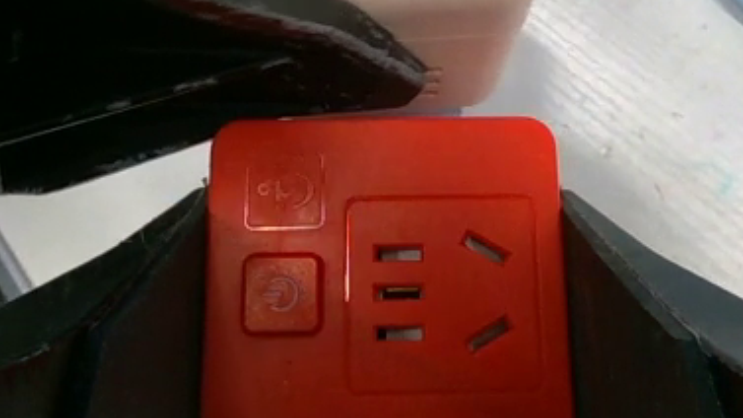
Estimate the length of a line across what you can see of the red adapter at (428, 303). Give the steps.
True size ≈ 5.7 cm
Edges: (207, 303), (564, 303)
Size in pixels = 564 − 207 = 357 px
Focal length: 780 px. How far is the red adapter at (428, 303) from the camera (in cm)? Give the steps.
Distance = focal length × true size ÷ size in pixels = 780 × 5.7 ÷ 357 = 12.5 cm
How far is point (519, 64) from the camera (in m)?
0.29
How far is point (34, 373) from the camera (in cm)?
7.1
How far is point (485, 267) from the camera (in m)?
0.13
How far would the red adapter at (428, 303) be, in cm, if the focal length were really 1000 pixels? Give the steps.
Distance = focal length × true size ÷ size in pixels = 1000 × 5.7 ÷ 357 = 16.0 cm
